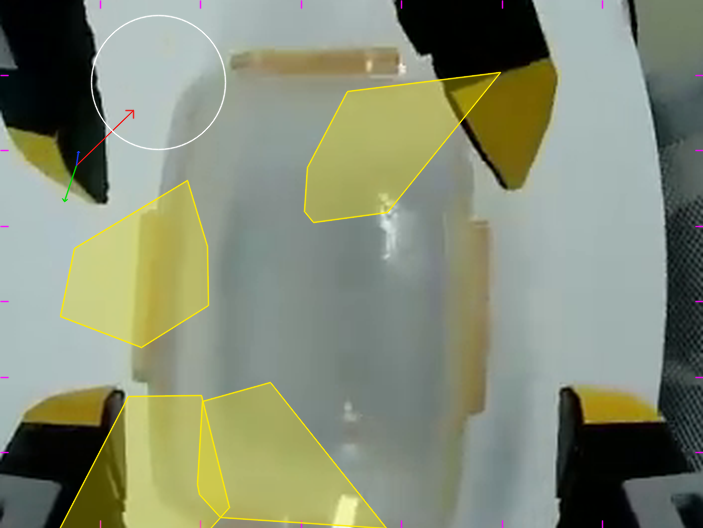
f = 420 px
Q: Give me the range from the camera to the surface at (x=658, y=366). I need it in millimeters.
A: 187
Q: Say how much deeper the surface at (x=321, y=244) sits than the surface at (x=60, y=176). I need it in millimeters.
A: 100
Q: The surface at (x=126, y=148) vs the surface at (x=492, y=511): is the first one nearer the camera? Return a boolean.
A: False
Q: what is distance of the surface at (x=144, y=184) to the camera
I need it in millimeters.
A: 219
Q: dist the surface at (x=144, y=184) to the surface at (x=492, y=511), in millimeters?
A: 263
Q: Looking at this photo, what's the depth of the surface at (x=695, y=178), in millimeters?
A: 189
